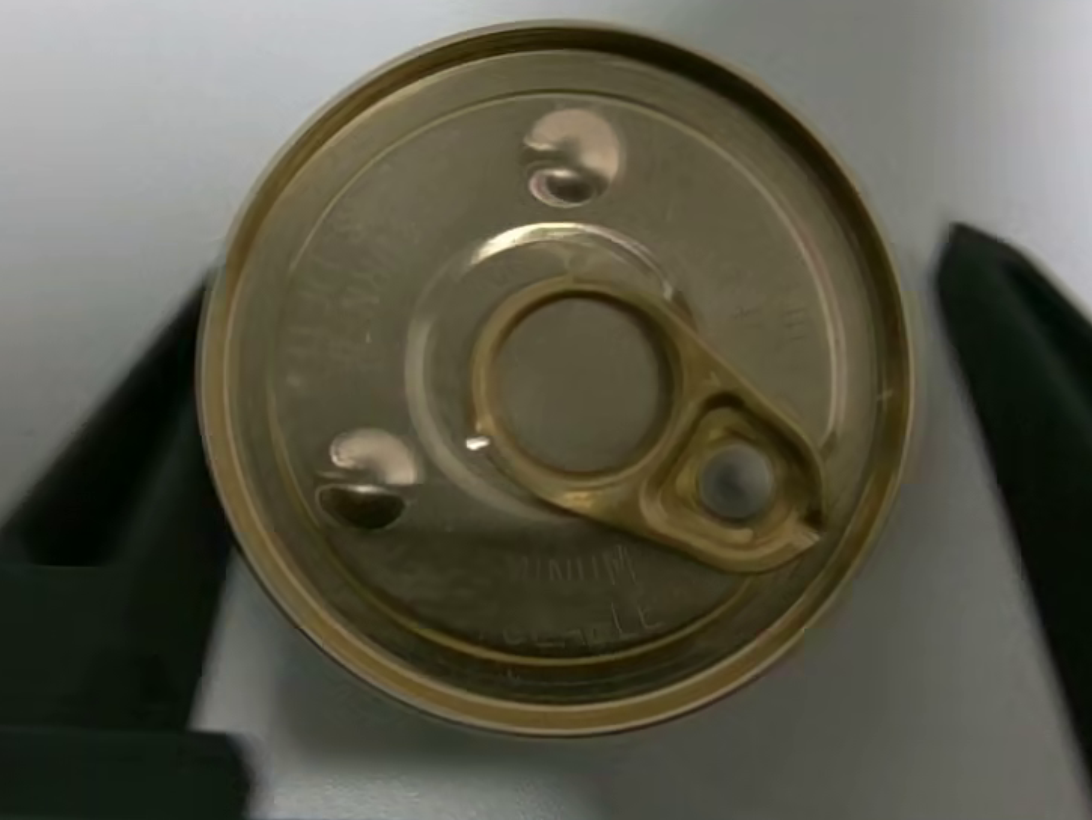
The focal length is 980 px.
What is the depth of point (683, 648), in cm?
9.2
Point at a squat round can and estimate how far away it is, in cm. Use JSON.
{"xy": [559, 379], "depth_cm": 9.5}
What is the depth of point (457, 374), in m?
0.10
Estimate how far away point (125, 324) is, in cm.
13.2
